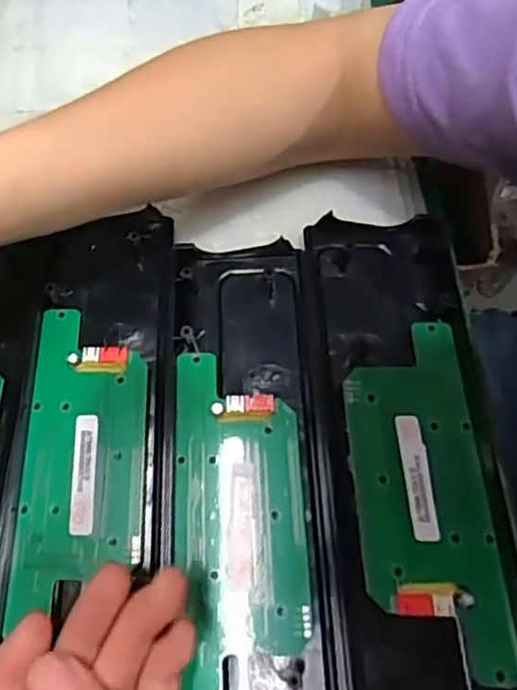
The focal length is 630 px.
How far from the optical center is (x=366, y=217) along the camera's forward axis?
0.346 meters

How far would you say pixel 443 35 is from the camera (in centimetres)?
25.7

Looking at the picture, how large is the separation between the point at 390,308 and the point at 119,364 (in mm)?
136

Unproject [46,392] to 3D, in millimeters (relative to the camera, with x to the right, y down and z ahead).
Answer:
(-103, 21, 301)

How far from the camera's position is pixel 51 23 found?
37.3cm

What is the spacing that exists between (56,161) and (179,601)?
157mm

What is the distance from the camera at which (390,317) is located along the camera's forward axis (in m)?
0.324

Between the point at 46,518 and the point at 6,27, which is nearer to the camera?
the point at 46,518

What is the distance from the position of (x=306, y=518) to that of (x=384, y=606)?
41mm

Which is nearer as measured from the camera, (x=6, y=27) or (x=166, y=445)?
(x=166, y=445)

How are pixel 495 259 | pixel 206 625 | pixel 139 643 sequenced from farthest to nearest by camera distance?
pixel 495 259
pixel 206 625
pixel 139 643

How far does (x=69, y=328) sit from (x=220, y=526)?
114 mm

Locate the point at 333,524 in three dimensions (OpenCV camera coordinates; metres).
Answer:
(0.029, 0.072, 0.296)

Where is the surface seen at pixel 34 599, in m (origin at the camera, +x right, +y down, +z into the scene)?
(-0.093, 0.100, 0.273)

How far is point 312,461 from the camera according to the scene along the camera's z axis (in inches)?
11.85

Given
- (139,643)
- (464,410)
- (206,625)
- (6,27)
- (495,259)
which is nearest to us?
(139,643)

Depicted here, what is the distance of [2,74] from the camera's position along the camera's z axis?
367 millimetres

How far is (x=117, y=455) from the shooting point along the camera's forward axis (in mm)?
293

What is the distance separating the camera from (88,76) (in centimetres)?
37.0

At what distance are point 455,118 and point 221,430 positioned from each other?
0.556 feet

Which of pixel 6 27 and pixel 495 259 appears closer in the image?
pixel 6 27

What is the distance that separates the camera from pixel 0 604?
271mm

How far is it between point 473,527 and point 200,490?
112 mm
